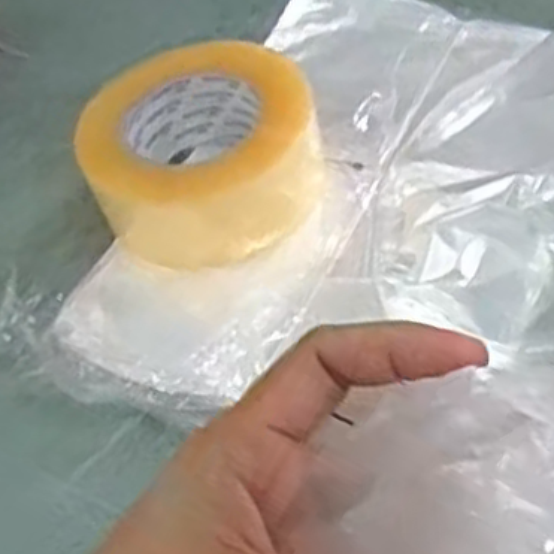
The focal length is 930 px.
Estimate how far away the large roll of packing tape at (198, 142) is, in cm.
52.7
